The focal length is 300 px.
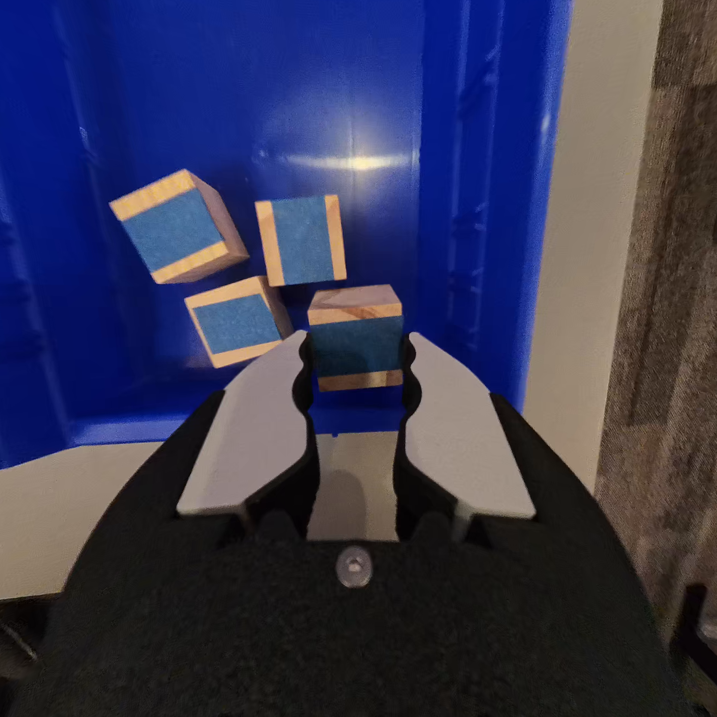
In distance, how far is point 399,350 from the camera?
0.131 metres

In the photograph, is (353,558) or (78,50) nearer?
(353,558)

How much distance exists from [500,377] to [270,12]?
0.213m

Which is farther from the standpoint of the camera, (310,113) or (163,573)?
(310,113)

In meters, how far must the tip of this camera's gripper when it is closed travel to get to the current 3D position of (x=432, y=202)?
0.085

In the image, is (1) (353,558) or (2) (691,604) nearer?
(1) (353,558)

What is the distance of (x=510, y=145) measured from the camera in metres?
0.097

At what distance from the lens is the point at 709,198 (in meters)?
0.871

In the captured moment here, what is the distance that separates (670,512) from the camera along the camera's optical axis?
46.23 inches

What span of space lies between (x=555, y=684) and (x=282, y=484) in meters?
0.052

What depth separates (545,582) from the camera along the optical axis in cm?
5.1

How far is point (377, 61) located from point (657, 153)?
44.67 inches

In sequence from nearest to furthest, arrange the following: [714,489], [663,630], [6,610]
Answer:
[6,610] → [714,489] → [663,630]

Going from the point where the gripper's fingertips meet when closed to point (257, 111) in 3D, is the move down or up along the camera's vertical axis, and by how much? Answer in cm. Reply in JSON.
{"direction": "up", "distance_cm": 12.5}

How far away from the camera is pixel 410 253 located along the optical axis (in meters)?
0.187

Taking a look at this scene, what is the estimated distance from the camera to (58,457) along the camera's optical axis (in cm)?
21.1

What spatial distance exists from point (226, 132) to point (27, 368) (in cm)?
15.2

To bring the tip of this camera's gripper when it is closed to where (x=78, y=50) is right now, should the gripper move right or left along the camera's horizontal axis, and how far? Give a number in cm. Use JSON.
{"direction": "left", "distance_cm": 14.2}

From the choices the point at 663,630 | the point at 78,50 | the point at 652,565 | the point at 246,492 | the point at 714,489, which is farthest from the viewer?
the point at 663,630

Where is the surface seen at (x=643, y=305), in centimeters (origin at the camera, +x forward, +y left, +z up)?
(94.6, -89.8, 16.7)

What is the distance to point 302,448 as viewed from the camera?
7.4cm

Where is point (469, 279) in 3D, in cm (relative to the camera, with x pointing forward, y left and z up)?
(12.7, -4.7, 3.3)

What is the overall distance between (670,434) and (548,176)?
1.490 meters

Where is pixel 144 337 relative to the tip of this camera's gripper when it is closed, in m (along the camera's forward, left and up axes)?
(0.047, 0.135, 0.004)

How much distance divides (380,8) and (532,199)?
0.154 metres

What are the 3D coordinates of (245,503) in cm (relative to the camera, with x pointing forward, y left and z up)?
(6.2, 2.3, -3.0)

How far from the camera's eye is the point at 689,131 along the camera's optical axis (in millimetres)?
821
